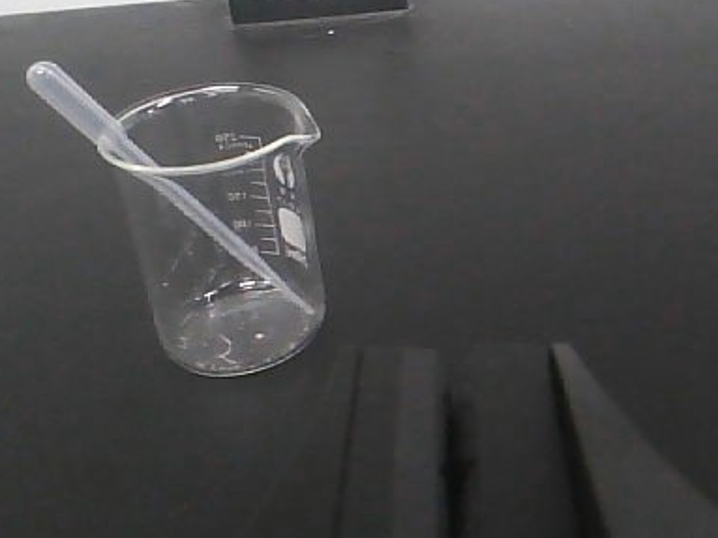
**How far off is pixel (152, 270) from whoever took this picture in inches? Round it. Write numbers in words.**
fourteen inches

**Tell me the distance between pixel (210, 527) and pixel (608, 360). Measure in inches. Round it. Write numbers in words.**
six inches

**Pick the farther one: pixel (615, 265) or pixel (210, 527).**
pixel (615, 265)

